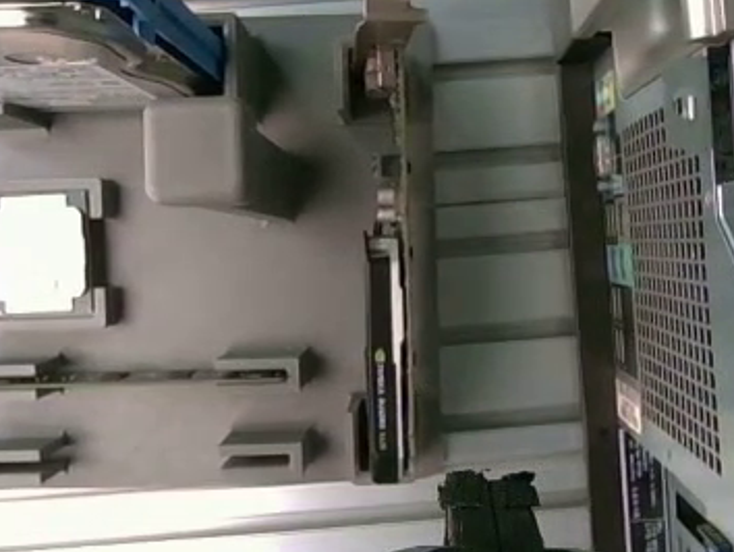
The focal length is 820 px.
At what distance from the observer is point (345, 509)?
0.380 meters

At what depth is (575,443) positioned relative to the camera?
1.208ft

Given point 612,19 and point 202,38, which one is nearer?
point 612,19

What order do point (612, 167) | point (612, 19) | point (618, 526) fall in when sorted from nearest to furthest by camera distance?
point (612, 19) → point (612, 167) → point (618, 526)

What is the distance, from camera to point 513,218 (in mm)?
368

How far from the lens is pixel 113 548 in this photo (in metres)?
0.391

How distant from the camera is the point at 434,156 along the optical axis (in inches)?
14.54

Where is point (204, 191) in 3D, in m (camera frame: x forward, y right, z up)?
(0.231, -0.045, 0.023)

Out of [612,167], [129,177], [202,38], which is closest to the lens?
[202,38]

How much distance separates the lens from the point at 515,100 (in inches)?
14.38

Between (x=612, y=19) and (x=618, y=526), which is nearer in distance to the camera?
(x=612, y=19)

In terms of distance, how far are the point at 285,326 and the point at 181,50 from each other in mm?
135

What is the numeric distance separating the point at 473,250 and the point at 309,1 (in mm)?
135

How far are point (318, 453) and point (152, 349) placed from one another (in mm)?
88

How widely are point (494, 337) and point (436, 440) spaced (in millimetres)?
54

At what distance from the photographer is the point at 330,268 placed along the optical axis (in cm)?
37.1

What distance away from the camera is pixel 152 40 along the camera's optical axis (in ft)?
0.844

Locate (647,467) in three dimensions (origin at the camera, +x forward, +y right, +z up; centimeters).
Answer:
(35.0, 12.3, -8.4)

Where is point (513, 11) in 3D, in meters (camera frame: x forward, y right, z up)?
(0.363, 0.066, 0.120)

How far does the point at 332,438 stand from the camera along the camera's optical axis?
0.372 m

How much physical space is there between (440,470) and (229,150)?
0.657 ft

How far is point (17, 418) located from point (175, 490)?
0.254 ft

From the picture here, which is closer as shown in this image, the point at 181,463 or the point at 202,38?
the point at 202,38
